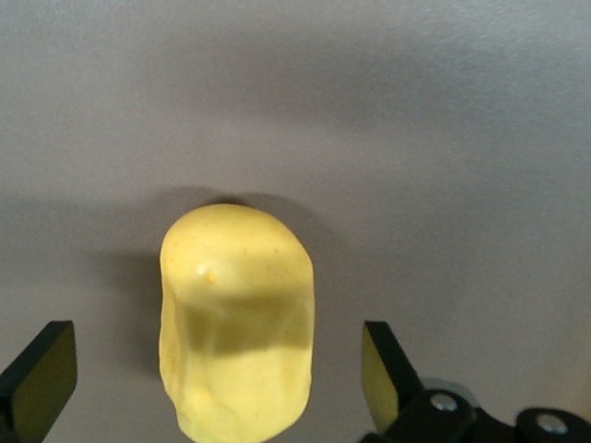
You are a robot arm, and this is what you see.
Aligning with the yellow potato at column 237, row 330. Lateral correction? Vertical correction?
Lining up the fingers on the yellow potato at column 237, row 330 means moving them 0.7cm right and 1.8cm up.
